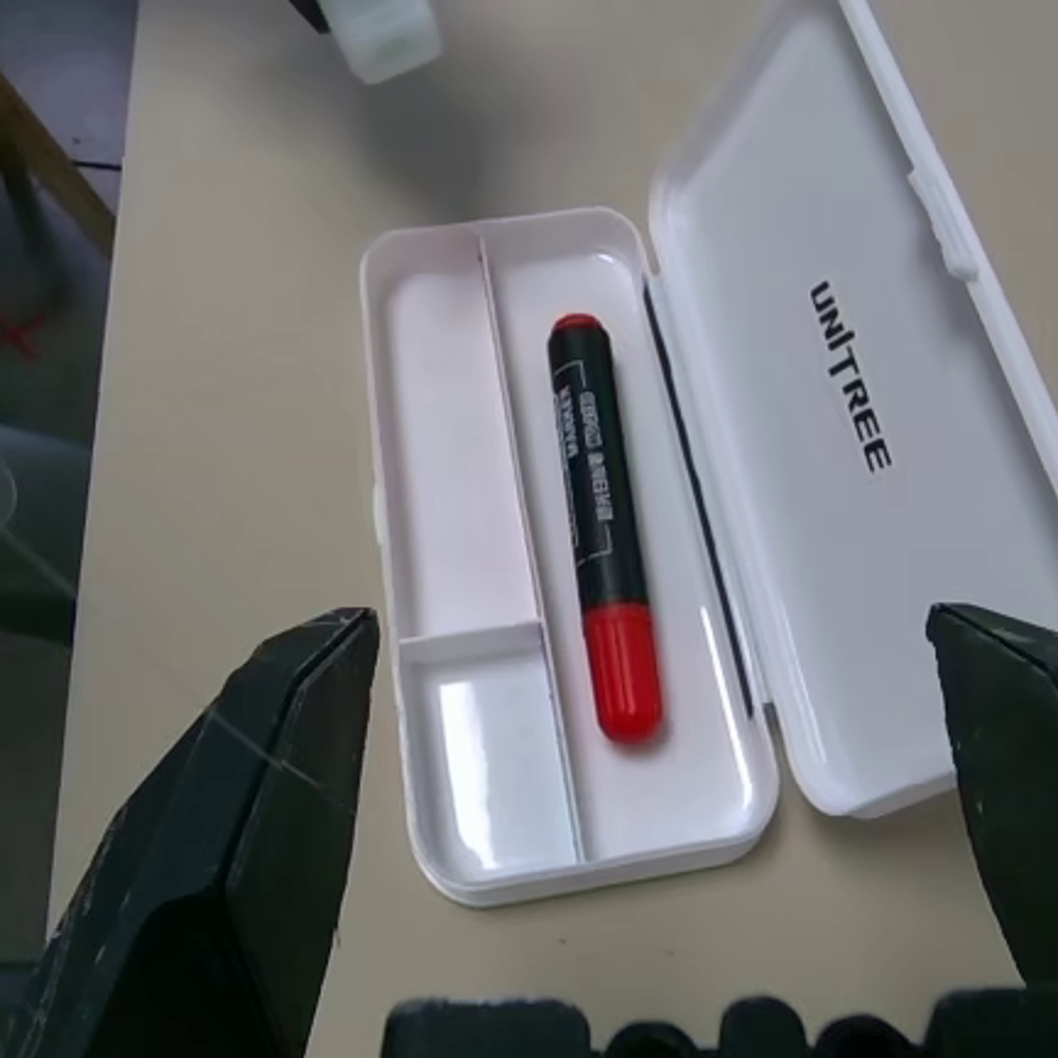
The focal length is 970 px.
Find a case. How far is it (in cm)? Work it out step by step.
Pixel: (853, 459)
Endpoints: (390, 608), (1015, 325)
Apparent span = √((1015 - 390)² + (608 - 325)²) = 686 px
Physical span ≈ 15.8 cm
Distance from the camera = focal length × physical span / apparent span = 970 × 15.8 / 686 = 22.3 cm
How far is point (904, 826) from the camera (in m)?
0.23
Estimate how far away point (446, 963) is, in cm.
21.8
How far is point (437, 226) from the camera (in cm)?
31.1
